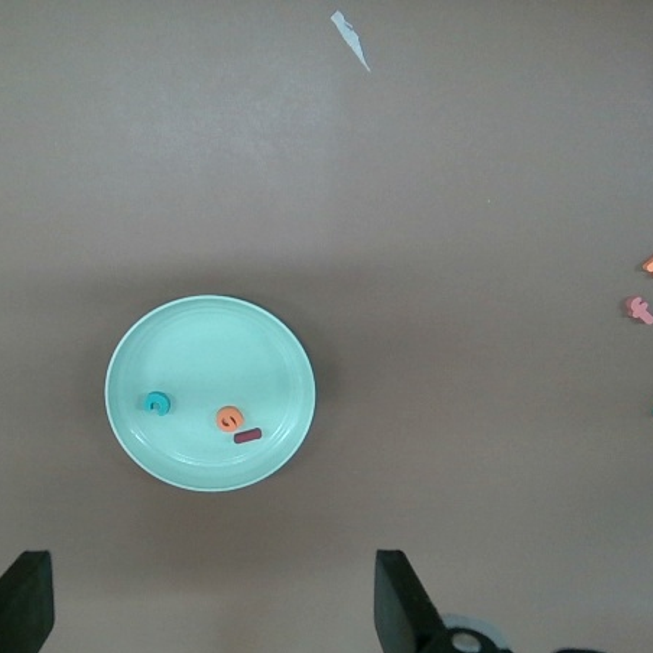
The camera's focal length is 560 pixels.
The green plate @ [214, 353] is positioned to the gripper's left.
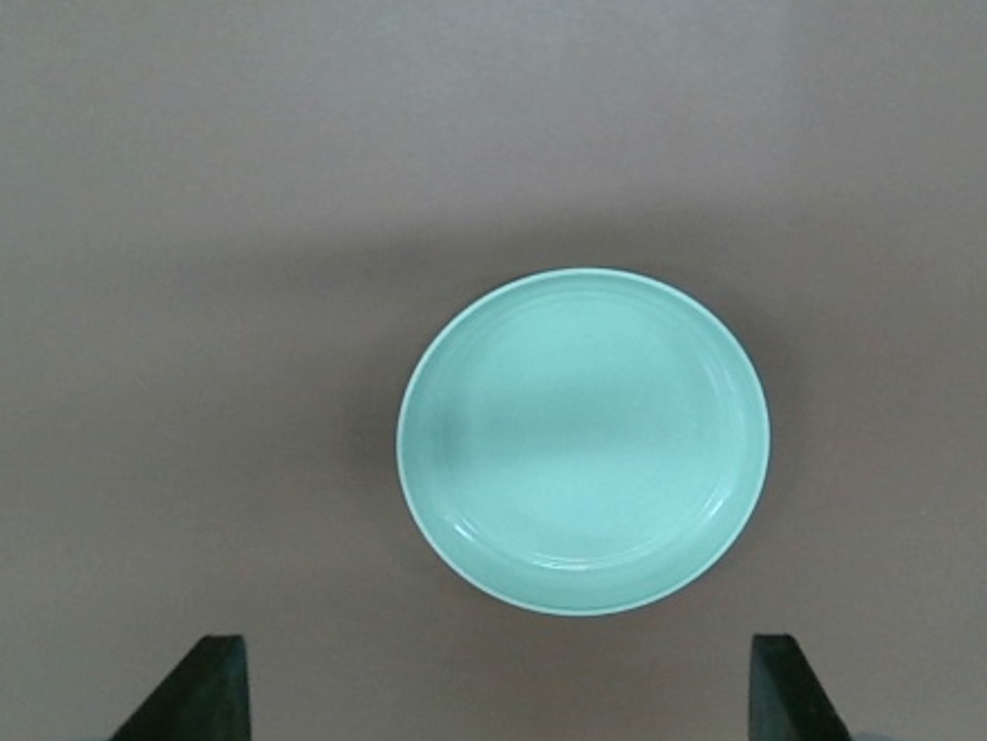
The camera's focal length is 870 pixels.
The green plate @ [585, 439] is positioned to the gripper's right.
